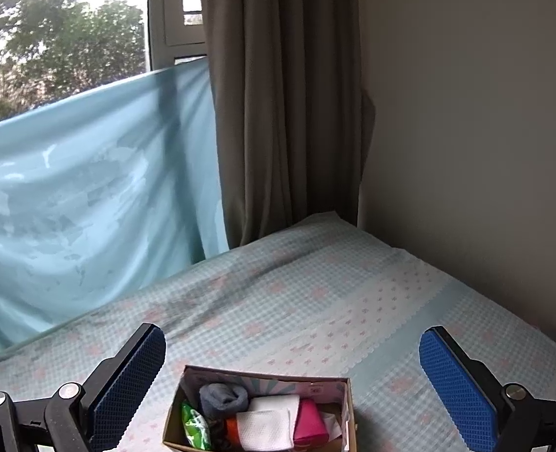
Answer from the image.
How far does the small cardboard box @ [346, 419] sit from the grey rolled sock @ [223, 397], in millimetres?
222 millimeters
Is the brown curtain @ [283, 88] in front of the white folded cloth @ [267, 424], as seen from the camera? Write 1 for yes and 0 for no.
0
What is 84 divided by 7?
84 divided by 7 is 12.
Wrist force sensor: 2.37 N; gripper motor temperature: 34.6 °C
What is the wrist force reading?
The wrist force sensor reads 2.37 N.
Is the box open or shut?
Open at the top.
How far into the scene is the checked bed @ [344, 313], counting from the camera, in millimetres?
749 millimeters
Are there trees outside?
Yes, there's greenery outside.
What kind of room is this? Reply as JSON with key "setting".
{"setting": "bedroom"}
